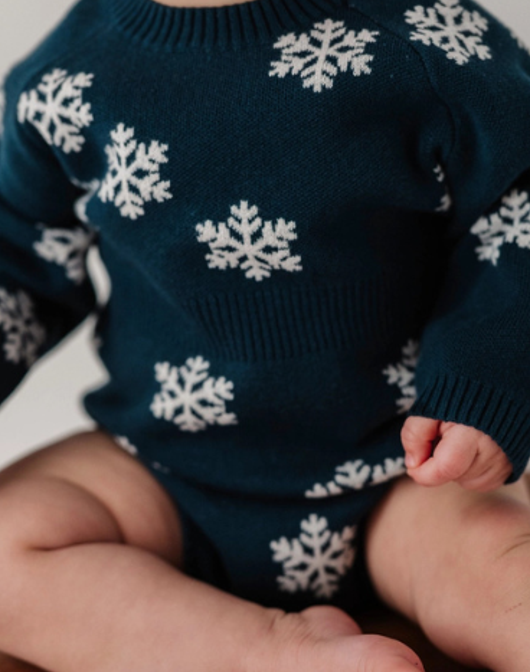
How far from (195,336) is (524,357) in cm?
26

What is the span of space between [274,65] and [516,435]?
305mm

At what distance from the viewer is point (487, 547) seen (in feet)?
2.67

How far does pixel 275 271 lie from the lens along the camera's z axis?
87cm

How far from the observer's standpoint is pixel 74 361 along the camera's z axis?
4.78ft

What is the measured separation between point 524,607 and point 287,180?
330mm

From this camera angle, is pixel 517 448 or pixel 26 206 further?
pixel 26 206

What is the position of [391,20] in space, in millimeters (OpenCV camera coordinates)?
(89, -222, 843)

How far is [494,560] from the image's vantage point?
803 millimetres

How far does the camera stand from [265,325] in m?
0.89

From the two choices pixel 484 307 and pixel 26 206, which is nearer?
pixel 484 307

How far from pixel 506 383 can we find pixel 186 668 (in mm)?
290

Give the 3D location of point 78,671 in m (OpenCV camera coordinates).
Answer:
(-0.13, 0.24, 0.85)

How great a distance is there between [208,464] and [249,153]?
25cm

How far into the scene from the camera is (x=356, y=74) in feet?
2.71

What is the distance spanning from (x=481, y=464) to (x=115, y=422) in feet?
1.07

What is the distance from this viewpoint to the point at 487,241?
867mm

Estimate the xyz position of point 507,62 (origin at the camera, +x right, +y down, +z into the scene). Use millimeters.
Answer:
(172, -194, 850)

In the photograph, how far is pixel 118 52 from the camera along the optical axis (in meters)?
0.89

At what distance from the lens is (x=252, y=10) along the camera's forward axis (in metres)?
0.85
